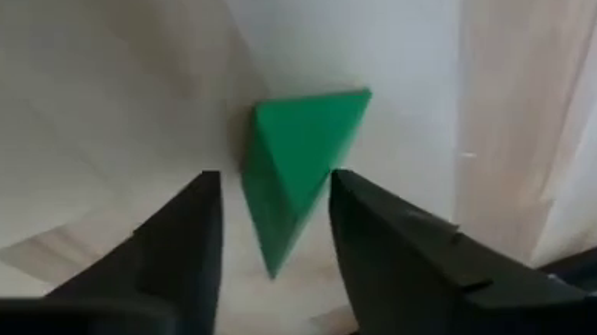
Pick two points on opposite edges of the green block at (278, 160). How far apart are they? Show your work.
Actual span ≈ 2.1 cm
Opposite edges: (246, 142), (324, 186)
Span in the image = √((324 - 246)² + (186 - 142)²) = 90 px
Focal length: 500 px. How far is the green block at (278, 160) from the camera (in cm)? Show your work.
Distance from the camera = focal length · actual span / span in the image = 500 · 2.1 / 90 = 11.7 cm
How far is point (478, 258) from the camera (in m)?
0.067
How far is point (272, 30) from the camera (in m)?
0.098
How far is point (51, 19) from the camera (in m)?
0.085
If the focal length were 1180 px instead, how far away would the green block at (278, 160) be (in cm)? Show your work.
Distance from the camera = focal length · actual span / span in the image = 1180 · 2.1 / 90 = 27.5 cm
